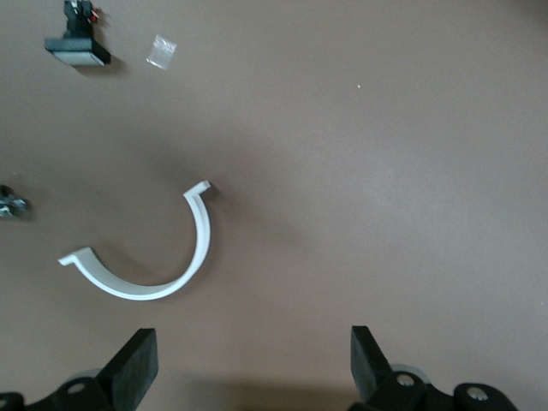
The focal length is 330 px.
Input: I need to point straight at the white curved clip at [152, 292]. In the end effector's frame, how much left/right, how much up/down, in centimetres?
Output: You'd move 13.4 centimetres to the left and 5.3 centimetres down.
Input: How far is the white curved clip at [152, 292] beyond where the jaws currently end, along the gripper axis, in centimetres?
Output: I'd say 21.6 centimetres.
